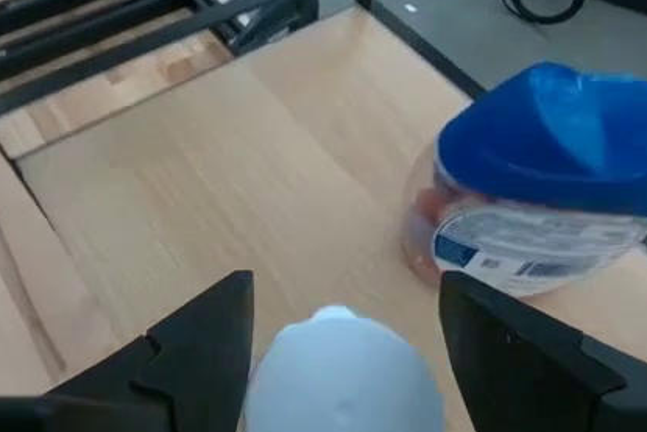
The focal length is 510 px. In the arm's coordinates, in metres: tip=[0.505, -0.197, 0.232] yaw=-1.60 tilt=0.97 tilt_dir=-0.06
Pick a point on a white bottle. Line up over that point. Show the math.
White bottle: pixel (340, 385)
Going straight down, the gripper lands at: (323, 390)
Gap right in the image ≈ -0.005 m (as if seen from straight overhead; perspective puts the point's pixel right of the landing spot)
Gap up in the image ≈ -0.023 m
Image right, in the arm's axes = (cos(yaw), sin(yaw)) = (cos(-1.60), sin(-1.60)) = (-0.029, -1.000)
Image up, in the arm's axes = (-sin(yaw), cos(yaw)) = (1.000, -0.029)
Move = gap right * image right + gap up * image up = -0.005 * (-0.029, -1.000) + (-0.023) * (1.000, -0.029) = (-0.023, 0.006) m
New position = tip + move = (0.505, -0.197) + (-0.023, 0.006) = (0.482, -0.191) m
Distance to move = sqrt((-0.023)^2 + 0.006^2) = 0.024 m
Lined up before the move (within 0.02 m)? 0.024 >= 0.02, so no
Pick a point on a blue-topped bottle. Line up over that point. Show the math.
Blue-topped bottle: pixel (558, 167)
Going straight down, the gripper lands at: (323, 390)
Gap right in the image ≈ 0.055 m
Gap up in the image ≈ 0.035 m
Image right, in the arm's axes = (cos(yaw), sin(yaw)) = (cos(-1.60), sin(-1.60)) = (-0.029, -1.000)
Image up, in the arm's axes = (-sin(yaw), cos(yaw)) = (1.000, -0.029)
Move = gap right * image right + gap up * image up = 0.055 * (-0.029, -1.000) + 0.035 * (1.000, -0.029) = (0.033, -0.056) m
New position = tip + move = (0.505, -0.197) + (0.033, -0.056) = (0.538, -0.253) m
Distance to move = sqrt(0.033^2 + (-0.056)^2) = 0.065 m
Lined up before the move (within 0.02 m)? 0.065 >= 0.02, so no
